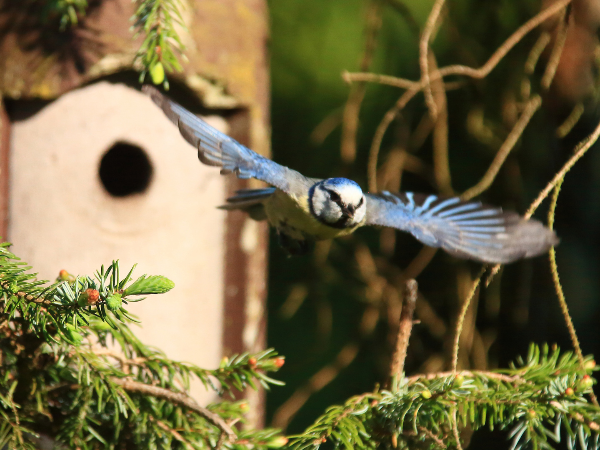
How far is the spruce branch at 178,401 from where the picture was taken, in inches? 16.0 inches.
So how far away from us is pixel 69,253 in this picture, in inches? 20.3 inches.
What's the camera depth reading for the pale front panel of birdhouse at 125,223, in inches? 20.8 inches.
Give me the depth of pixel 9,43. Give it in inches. 19.4 inches.
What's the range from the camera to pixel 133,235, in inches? 20.8 inches.
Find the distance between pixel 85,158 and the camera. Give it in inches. 20.3 inches.
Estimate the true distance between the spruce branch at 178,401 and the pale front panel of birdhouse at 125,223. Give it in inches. 5.9 inches.
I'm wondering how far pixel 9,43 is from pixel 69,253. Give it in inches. 4.6 inches.
